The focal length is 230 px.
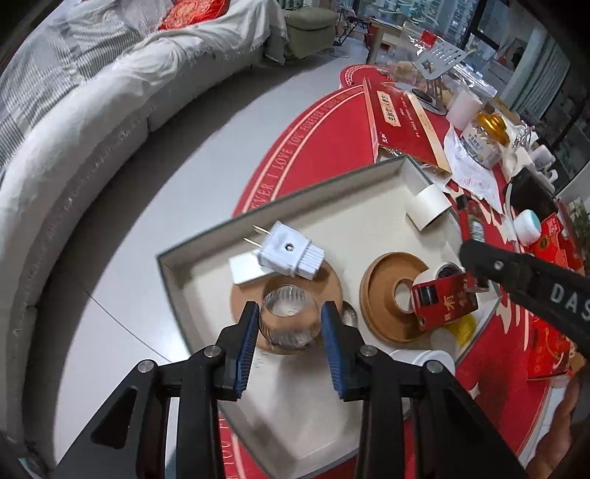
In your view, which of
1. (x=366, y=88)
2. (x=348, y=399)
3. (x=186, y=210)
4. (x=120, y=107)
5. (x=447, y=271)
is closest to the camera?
(x=348, y=399)

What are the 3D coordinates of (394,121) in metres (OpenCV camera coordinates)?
(0.164, -0.203, 0.284)

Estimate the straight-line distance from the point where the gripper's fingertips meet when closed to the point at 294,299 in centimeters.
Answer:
2.2

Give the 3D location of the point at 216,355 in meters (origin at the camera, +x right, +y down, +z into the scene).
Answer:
(-0.027, 0.038, 0.075)

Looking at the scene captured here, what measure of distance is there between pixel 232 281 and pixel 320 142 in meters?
0.212

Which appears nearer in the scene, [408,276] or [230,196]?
[408,276]

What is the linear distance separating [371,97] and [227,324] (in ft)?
1.356

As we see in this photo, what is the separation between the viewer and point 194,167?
783mm

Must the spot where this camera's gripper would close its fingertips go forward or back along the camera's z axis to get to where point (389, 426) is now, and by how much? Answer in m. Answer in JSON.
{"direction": "back", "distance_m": 0.089}

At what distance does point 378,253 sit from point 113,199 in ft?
3.117

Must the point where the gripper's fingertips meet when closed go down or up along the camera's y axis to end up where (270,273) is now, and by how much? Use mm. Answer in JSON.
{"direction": "up", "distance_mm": 20}

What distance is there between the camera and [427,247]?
8.61 inches

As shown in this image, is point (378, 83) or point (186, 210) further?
point (186, 210)

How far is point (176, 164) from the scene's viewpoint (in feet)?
2.565

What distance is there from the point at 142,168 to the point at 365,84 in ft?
2.853

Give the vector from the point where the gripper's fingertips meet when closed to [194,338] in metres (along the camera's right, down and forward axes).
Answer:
(-0.072, 0.031, 0.023)

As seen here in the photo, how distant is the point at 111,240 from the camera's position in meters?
0.632

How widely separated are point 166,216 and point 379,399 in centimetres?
79.8

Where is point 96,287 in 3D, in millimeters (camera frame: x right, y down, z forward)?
(-664, 123, 563)

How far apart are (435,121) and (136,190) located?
0.985 metres

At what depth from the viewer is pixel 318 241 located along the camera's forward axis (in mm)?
208

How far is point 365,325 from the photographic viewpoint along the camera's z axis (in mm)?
178

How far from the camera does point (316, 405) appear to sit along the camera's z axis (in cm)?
15.0

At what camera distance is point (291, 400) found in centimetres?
15.1

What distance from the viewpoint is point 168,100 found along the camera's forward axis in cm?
62.1

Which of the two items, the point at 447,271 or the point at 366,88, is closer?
the point at 447,271

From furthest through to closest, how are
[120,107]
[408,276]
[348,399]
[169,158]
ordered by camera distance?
[169,158] > [120,107] > [408,276] > [348,399]
